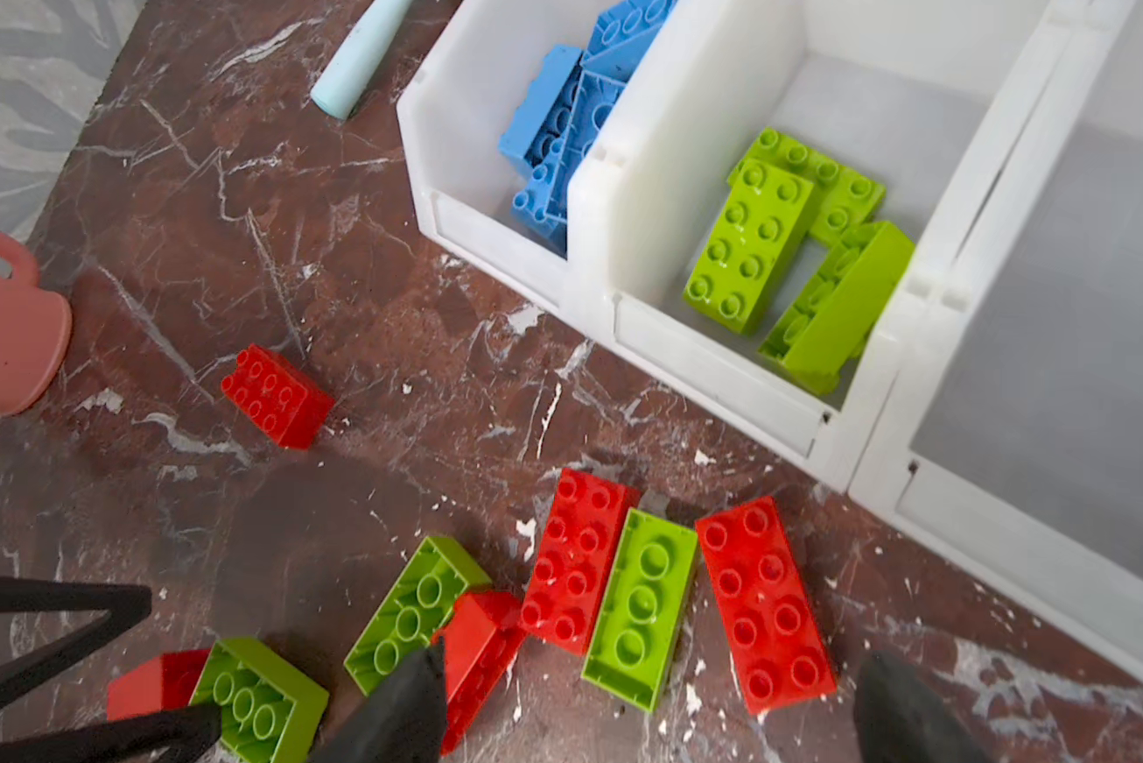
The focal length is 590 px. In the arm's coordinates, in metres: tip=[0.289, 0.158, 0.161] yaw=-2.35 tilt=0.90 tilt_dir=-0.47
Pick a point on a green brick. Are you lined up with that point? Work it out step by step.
Green brick: at (637, 628)
Going straight down, the gripper lands at: (770, 624)
Gap right in the picture ≈ -0.055 m
Gap up in the picture ≈ -0.002 m
Picture right, in the arm's axes = (cos(yaw), sin(yaw)) = (cos(-2.35), sin(-2.35)) = (-0.703, -0.711)
Picture up, in the arm's axes = (-sin(yaw), cos(yaw)) = (0.711, -0.703)
Move = gap right * picture right + gap up * picture up = -0.055 * (-0.703, -0.711) + (-0.002) * (0.711, -0.703) = (0.037, 0.041) m
New position = tip + move = (0.289, 0.158) + (0.037, 0.041) = (0.326, 0.199) m
Length of the move = sqrt(0.037^2 + 0.041^2) = 0.055 m
Lined up (within 0.02 m)? 0.055 >= 0.02, so no
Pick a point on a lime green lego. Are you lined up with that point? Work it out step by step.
Lime green lego: at (269, 697)
Going straight down, the gripper lands at: (770, 624)
Gap right in the picture ≈ -0.238 m
Gap up in the picture ≈ -0.032 m
Picture right, in the arm's axes = (cos(yaw), sin(yaw)) = (cos(-2.35), sin(-2.35)) = (-0.703, -0.711)
Picture up, in the arm's axes = (-sin(yaw), cos(yaw)) = (0.711, -0.703)
Move = gap right * picture right + gap up * picture up = -0.238 * (-0.703, -0.711) + (-0.032) * (0.711, -0.703) = (0.145, 0.192) m
New position = tip + move = (0.289, 0.158) + (0.145, 0.192) = (0.434, 0.350) m
Length of the move = sqrt(0.145^2 + 0.192^2) = 0.241 m
Lined up (within 0.02 m)? 0.241 >= 0.02, so no
